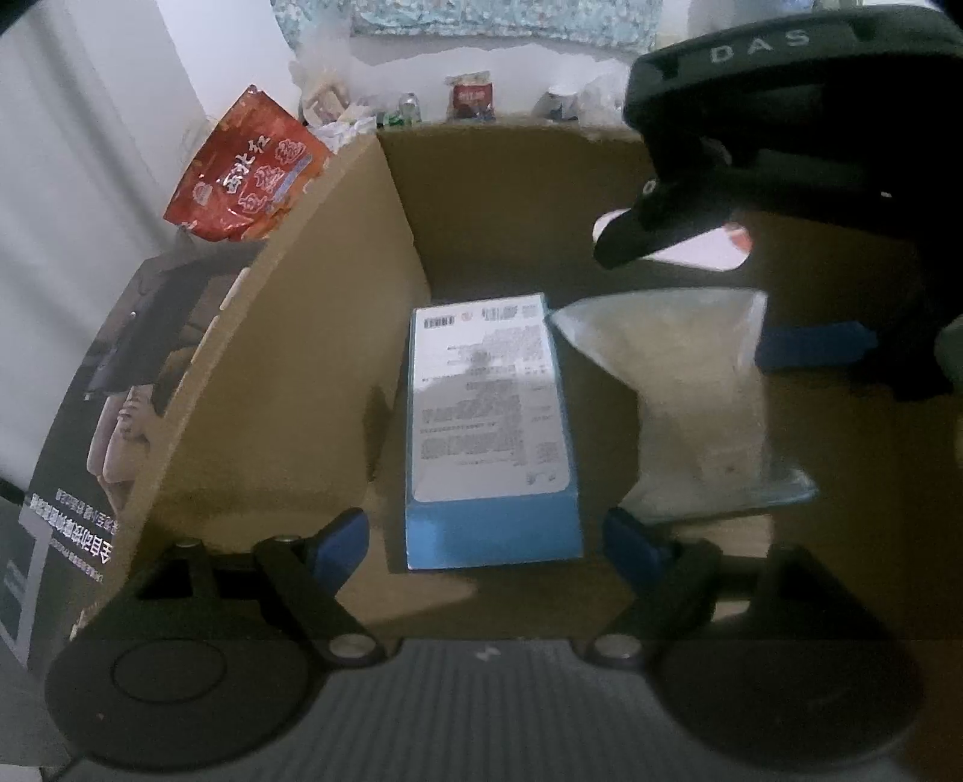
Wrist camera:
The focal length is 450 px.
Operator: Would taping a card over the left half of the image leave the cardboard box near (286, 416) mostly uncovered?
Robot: No
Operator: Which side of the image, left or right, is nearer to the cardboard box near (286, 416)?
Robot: Left
